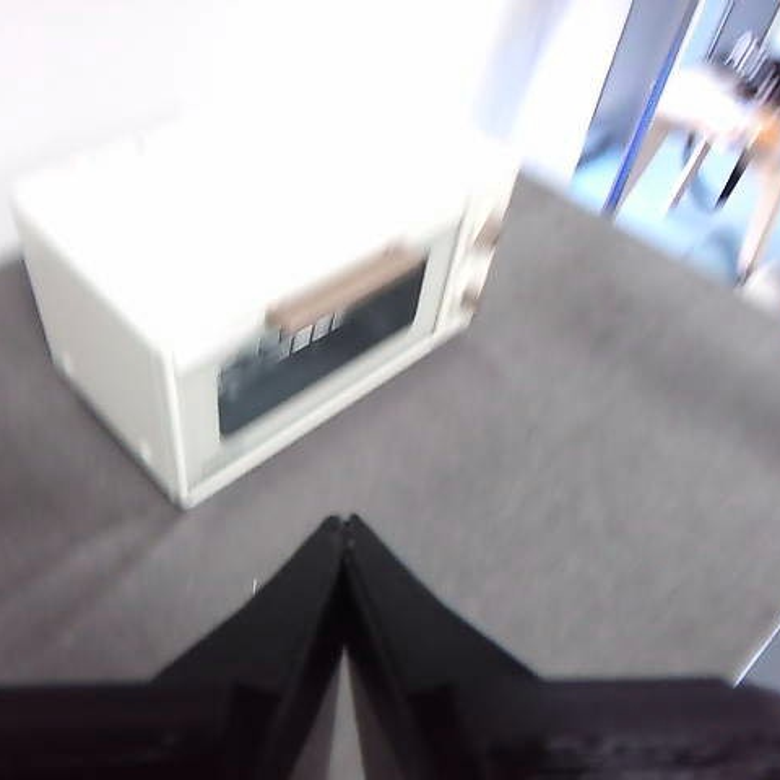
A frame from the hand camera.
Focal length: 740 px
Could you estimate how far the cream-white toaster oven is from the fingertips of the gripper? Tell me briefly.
Around 409 millimeters, I'd say.
